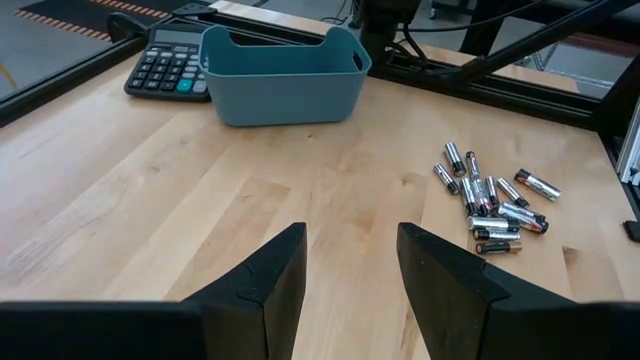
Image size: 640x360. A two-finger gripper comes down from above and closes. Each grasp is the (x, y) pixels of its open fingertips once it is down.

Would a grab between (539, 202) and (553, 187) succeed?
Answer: Yes

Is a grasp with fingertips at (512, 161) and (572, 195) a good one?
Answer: No

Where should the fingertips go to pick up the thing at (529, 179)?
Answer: [[504, 170], [567, 205]]

